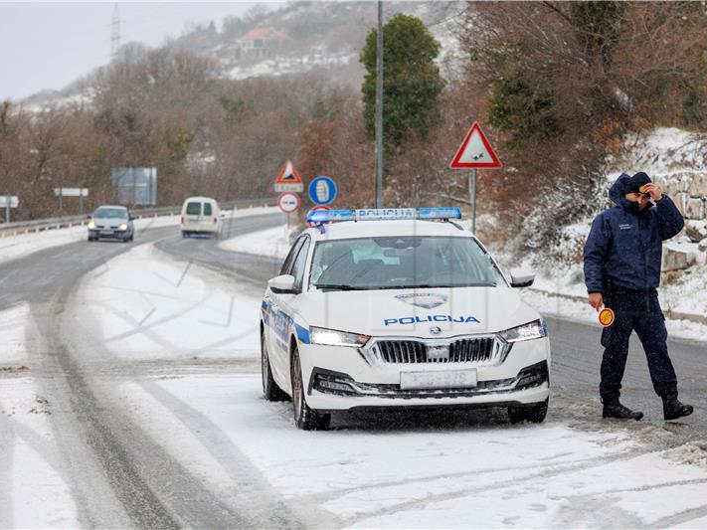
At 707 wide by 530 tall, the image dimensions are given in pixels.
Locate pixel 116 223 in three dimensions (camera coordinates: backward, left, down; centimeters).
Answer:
(-5591, 1065, -188)

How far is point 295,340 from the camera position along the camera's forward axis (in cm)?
922

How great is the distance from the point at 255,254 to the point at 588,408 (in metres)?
38.2

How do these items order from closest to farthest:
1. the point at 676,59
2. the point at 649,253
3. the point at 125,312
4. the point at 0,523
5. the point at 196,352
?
the point at 0,523
the point at 649,253
the point at 196,352
the point at 125,312
the point at 676,59

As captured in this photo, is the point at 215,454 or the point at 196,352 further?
the point at 196,352

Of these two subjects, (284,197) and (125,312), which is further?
(284,197)

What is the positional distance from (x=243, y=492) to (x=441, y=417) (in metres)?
2.91

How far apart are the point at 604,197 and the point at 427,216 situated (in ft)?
57.7

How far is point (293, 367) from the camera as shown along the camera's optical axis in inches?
368

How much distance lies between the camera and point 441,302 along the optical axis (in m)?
9.01

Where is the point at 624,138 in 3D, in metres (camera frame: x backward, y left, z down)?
(-27.74, -6.09, -2.83)

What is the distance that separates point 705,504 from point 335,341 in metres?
3.16

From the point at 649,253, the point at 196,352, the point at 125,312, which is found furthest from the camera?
the point at 125,312

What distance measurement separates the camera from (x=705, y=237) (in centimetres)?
2275

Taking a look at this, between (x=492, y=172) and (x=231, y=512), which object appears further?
(x=492, y=172)

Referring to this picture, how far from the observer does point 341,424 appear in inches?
369

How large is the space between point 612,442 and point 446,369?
1.22 meters

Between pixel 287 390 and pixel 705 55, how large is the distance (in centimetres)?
2201

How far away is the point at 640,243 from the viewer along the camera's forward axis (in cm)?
900

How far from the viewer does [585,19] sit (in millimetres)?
27781

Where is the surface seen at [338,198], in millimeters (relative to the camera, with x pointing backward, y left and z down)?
(-53915, 648, -2897)

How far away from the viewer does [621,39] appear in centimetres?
2715

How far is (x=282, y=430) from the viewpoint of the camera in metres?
9.17
